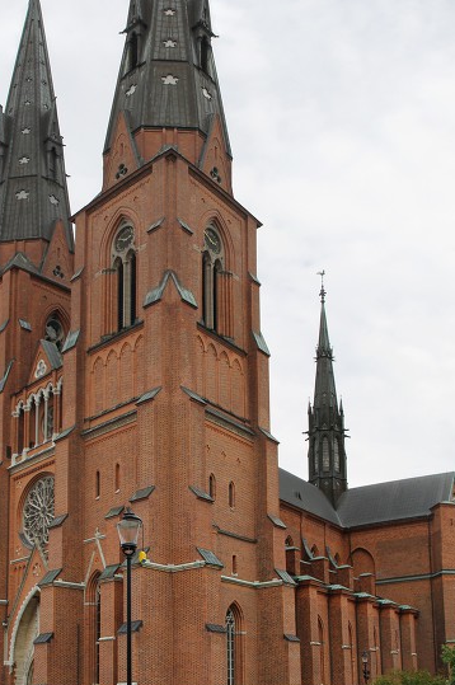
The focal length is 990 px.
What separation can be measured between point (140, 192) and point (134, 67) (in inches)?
384

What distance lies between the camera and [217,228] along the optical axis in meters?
55.2

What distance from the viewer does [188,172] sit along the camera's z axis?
5202 centimetres

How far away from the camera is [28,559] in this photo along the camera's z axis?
172ft

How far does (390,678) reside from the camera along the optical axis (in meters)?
32.0

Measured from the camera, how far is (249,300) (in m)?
55.7

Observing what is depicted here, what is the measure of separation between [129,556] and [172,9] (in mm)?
45563

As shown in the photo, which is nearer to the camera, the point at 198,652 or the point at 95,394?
the point at 198,652

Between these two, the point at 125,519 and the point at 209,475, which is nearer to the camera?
the point at 125,519

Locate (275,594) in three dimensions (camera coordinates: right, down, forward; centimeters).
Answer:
(233, 1237, 4876)

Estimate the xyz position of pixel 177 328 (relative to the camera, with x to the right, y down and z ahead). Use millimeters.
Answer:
(-2426, -677, 47439)

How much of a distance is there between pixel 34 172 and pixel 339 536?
3693cm

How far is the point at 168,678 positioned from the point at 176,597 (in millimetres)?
3298

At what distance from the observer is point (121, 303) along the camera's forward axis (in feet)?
174

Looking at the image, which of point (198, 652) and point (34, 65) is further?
point (34, 65)

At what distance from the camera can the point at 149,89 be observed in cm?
5596

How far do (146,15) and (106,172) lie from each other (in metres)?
10.3

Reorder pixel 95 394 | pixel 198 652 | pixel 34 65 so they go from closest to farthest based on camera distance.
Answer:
pixel 198 652, pixel 95 394, pixel 34 65

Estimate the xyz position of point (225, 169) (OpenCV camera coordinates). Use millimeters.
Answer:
(-116, -9988, 56801)

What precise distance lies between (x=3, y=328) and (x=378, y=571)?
35608 mm

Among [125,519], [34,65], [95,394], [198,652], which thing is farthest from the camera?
[34,65]

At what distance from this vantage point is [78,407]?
5103cm

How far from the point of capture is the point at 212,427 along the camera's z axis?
4891cm
